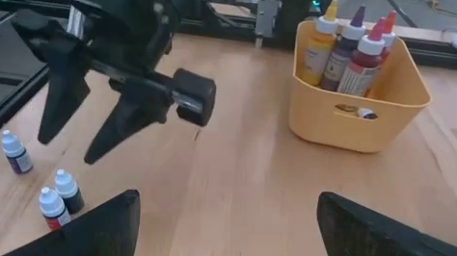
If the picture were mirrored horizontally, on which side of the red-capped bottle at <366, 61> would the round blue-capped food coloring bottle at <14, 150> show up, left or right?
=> Right
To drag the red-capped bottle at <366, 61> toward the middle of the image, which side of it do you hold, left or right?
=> Left
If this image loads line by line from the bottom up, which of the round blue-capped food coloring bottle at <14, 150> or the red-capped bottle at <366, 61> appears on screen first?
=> The round blue-capped food coloring bottle
